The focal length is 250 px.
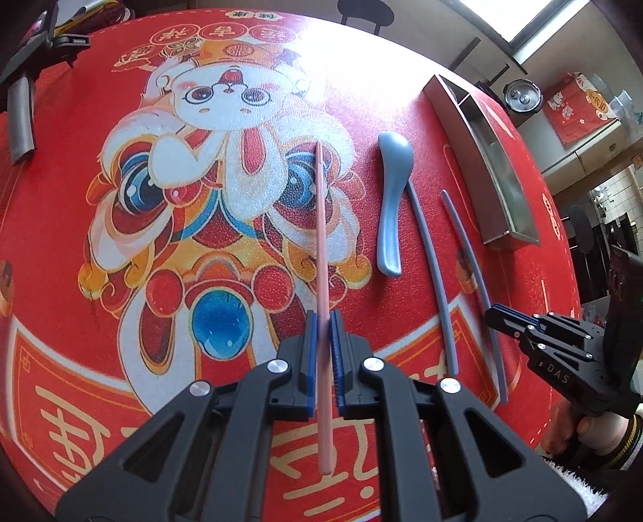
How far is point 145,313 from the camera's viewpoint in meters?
0.113

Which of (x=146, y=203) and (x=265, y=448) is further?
(x=146, y=203)

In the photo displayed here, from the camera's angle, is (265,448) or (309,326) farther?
(309,326)

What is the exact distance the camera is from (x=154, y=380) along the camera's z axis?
0.339ft

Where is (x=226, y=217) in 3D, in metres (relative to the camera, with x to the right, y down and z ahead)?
(-0.060, -0.026, 0.147)

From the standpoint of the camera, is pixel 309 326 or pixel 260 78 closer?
pixel 309 326

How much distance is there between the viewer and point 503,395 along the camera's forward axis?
0.569 ft

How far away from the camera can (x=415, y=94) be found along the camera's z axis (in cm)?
29.0

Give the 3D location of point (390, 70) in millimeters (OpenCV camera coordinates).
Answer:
(108, -294, 294)

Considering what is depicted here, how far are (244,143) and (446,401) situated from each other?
0.640 ft

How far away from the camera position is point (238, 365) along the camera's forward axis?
0.124 meters

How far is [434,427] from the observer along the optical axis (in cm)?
5.9

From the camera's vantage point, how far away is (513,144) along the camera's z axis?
41.0 centimetres

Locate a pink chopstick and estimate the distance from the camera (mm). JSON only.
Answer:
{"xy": [322, 224], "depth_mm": 154}

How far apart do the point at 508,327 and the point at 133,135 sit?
0.347 meters

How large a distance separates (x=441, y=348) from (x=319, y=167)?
6.67 inches

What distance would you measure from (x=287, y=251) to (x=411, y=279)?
0.314 feet

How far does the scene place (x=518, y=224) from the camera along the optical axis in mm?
248
